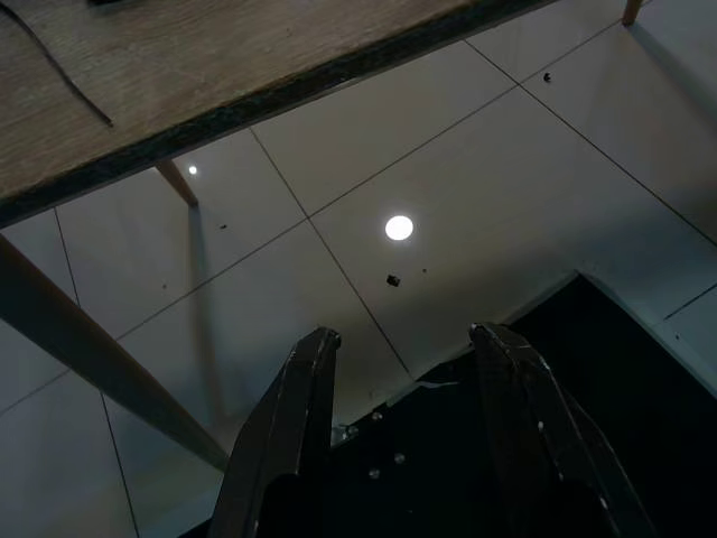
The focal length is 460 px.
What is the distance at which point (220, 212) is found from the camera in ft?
3.643

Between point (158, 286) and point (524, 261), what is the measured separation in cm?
80.9

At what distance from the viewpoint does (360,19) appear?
165 millimetres

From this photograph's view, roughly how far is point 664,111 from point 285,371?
3.752ft

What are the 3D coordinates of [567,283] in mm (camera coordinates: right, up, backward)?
(387, -19, -858)

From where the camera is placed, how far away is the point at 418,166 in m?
1.056

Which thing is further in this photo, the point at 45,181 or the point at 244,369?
the point at 244,369

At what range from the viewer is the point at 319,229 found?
1.040 m

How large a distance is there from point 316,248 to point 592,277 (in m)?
0.564

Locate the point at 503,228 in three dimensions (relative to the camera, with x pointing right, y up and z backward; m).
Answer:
(0.291, 0.092, -0.940)

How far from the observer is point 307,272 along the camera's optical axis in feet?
3.282

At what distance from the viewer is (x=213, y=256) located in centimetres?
105.8

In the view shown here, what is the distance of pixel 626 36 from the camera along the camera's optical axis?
42.12 inches

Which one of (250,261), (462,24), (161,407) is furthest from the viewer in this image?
(250,261)

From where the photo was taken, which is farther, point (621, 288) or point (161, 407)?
point (621, 288)

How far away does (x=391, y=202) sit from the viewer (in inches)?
40.53

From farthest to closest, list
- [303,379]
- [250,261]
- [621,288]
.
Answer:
1. [250,261]
2. [621,288]
3. [303,379]

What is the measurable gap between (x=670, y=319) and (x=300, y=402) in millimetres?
901

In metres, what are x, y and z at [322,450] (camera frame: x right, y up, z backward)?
(-0.008, -0.033, -0.085)

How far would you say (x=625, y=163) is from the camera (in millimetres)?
932

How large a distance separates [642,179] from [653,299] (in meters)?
0.257

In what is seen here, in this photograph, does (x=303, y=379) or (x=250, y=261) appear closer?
(x=303, y=379)

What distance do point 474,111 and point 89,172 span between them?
105.2 cm
